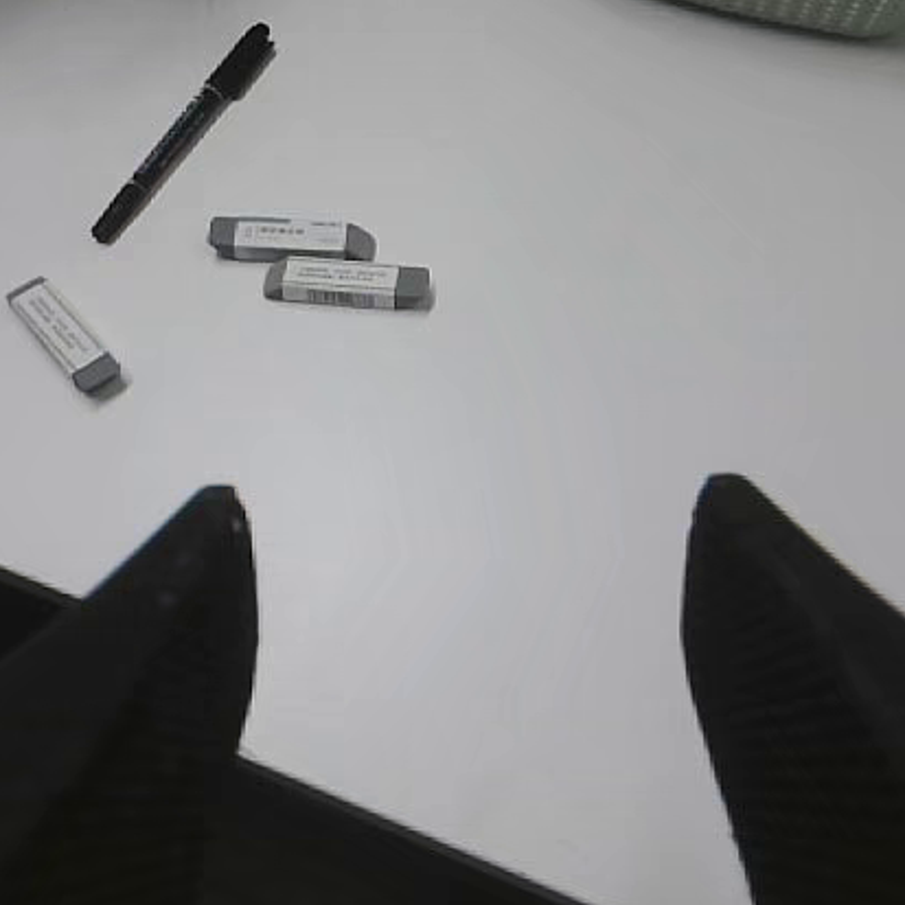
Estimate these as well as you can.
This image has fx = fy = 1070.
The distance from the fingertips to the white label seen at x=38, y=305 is 32.8 cm.
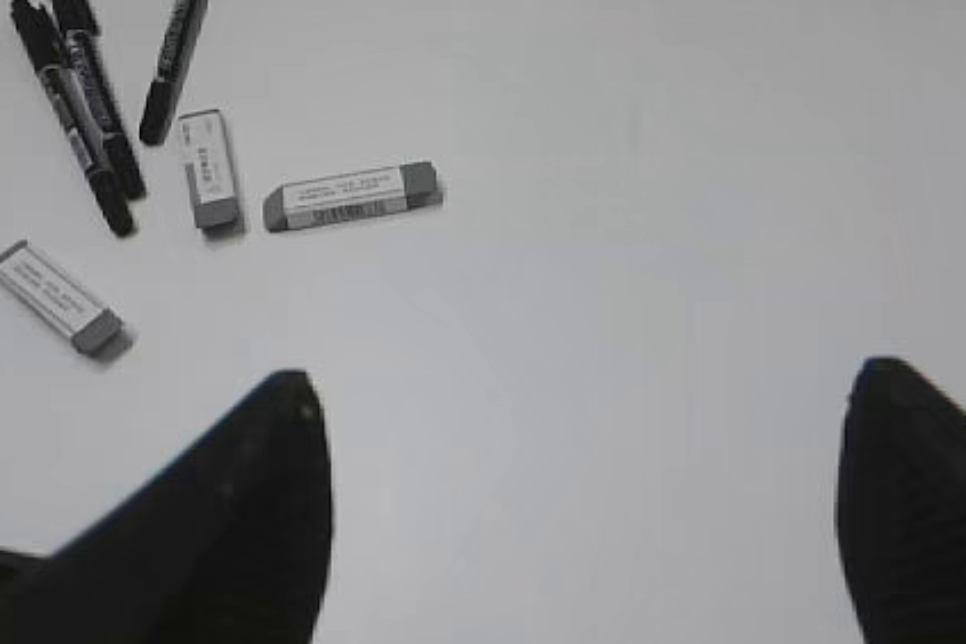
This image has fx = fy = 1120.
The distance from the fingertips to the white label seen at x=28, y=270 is 32.7 cm.
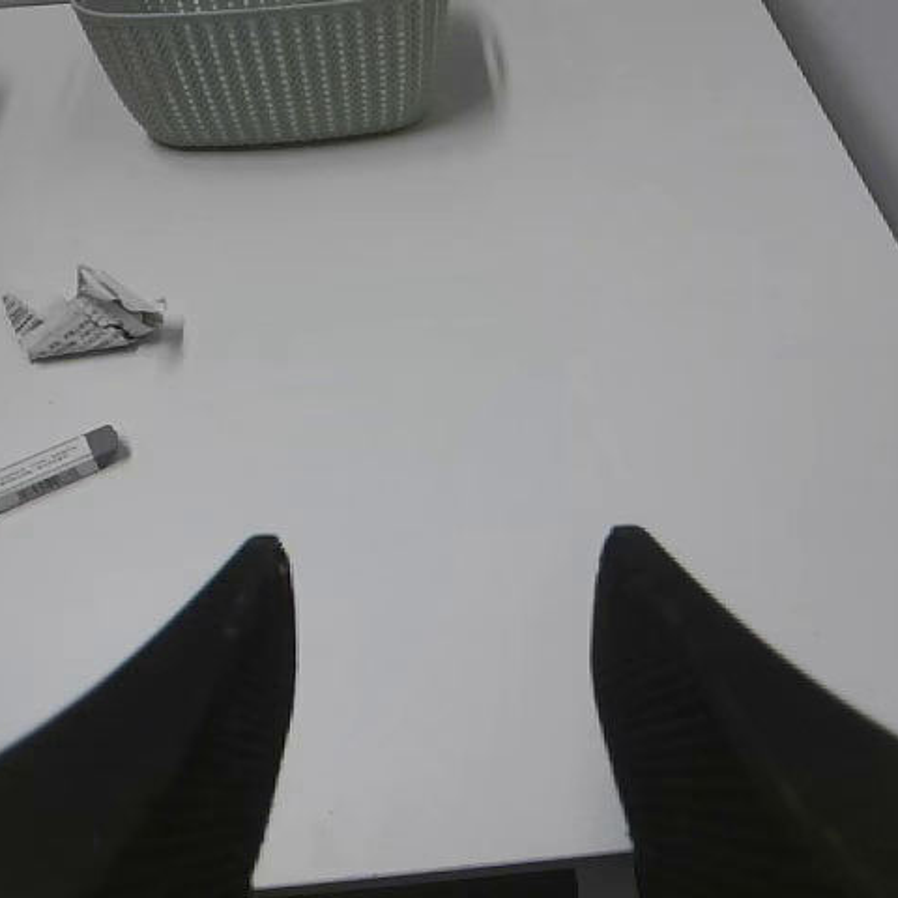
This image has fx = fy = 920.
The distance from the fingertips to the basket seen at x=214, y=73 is 44.1 cm.
